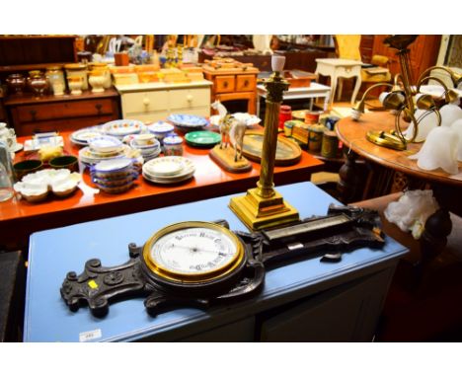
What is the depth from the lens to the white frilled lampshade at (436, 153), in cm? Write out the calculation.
Edges: (445, 126), (445, 172)
True size across the view ≈ 13.3 cm
Size in the image = 172 − 126 = 46 px
Focal length ≈ 360 px
Distance from the camera = focal length × true size / size in the image = 360 × 13.3 / 46 = 104.1 cm
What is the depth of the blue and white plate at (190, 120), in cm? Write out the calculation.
Edges: (167, 119), (208, 122)
True size across the view ≈ 27.4 cm
Size in the image = √((208 − 167)² + (122 − 119)²) = 41 px
Distance from the camera = focal length × true size / size in the image = 360 × 27.4 / 41 = 240.6 cm
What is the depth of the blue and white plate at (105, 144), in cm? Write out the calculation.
Edges: (88, 144), (123, 144)
True size across the view ≈ 17.4 cm
Size in the image = 123 − 88 = 35 px
Distance from the camera = focal length × true size / size in the image = 360 × 17.4 / 35 = 179.0 cm
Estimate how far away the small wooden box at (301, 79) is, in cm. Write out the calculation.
Edges: (285, 78), (315, 76)
True size across the view ≈ 35.7 cm
Size in the image = √((315 − 285)² + (78 − 76)²) = 30 px
Distance from the camera = focal length × true size / size in the image = 360 × 35.7 / 30 = 428.4 cm
